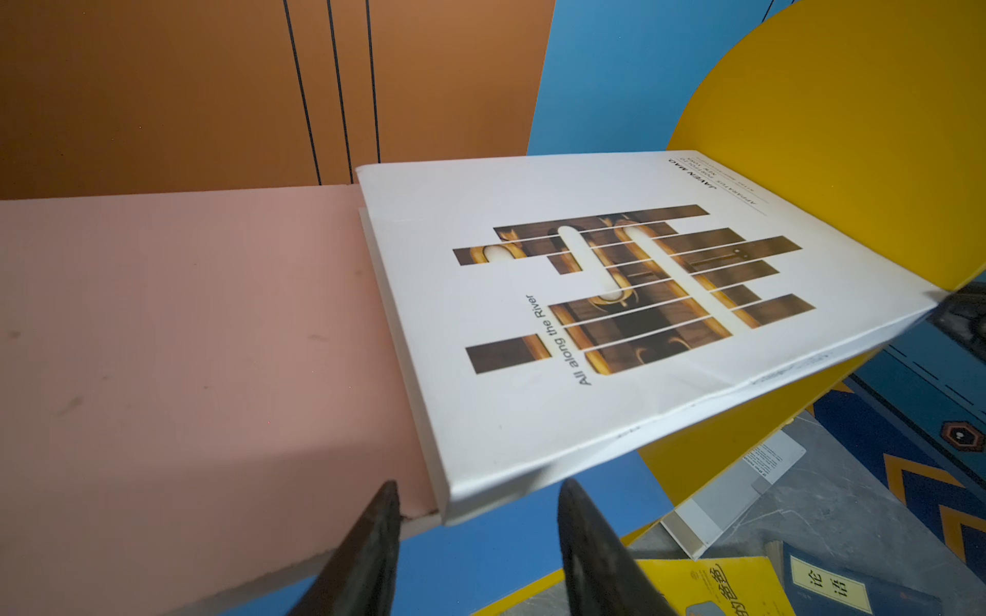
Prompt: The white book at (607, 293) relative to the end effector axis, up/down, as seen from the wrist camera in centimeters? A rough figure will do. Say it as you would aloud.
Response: Up by three centimetres.

